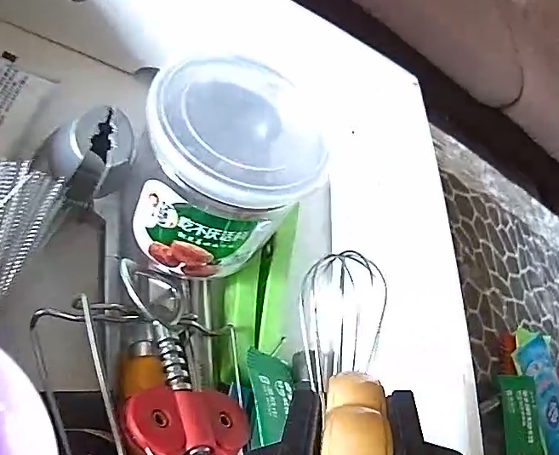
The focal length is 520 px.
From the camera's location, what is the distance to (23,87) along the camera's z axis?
0.263m

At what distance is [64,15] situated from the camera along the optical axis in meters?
0.294

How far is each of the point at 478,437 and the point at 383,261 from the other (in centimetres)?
12.3

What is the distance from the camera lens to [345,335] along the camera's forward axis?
12.04 inches

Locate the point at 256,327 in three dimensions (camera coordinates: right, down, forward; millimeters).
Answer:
(-13, 54, 284)

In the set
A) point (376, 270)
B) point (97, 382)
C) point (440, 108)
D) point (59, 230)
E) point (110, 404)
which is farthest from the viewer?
point (440, 108)

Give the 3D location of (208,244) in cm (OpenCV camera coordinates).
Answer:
(-3.2, 0.8, 23.7)

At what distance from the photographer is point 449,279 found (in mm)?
261

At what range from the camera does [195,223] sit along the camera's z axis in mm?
225

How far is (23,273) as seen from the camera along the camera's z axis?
0.696ft

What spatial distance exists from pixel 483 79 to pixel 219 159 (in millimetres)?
995

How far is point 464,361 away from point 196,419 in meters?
0.130

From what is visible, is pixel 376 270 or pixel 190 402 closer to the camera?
pixel 190 402

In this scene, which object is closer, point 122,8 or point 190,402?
point 190,402

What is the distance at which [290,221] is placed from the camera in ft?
1.053

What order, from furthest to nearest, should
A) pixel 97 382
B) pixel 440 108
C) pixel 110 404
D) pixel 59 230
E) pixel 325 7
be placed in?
pixel 440 108 > pixel 325 7 > pixel 59 230 > pixel 97 382 > pixel 110 404

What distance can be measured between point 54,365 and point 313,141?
0.151m

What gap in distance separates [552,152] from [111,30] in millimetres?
1220

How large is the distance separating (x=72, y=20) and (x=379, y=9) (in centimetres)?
75.6

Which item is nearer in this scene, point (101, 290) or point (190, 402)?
point (190, 402)

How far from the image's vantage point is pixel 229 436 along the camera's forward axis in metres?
0.210

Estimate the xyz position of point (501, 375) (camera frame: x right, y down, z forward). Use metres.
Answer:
(0.192, 0.128, 0.414)

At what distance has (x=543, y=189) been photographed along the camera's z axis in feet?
4.392
